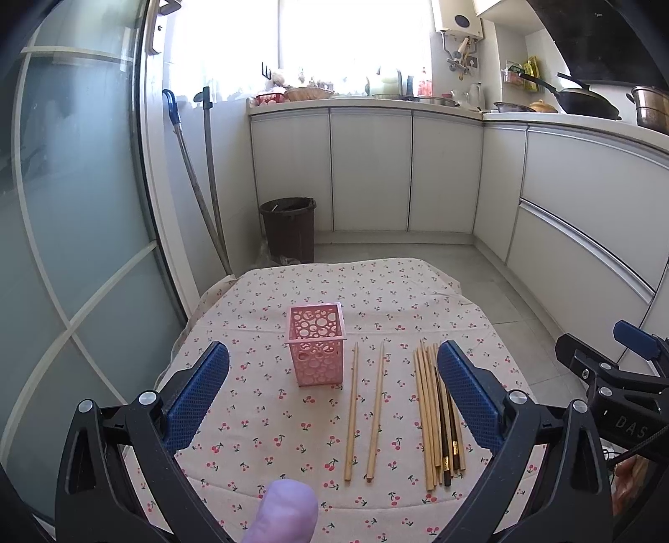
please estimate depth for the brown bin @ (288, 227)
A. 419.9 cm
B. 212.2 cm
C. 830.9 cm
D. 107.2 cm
D.
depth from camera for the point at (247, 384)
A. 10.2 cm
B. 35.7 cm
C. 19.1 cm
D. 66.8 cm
B.
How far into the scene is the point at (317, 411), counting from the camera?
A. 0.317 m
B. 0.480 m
A.
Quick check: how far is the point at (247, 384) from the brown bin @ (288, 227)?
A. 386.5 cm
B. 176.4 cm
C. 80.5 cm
C.
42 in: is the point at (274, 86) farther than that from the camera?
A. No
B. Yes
B.
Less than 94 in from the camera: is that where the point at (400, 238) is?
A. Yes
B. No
A.
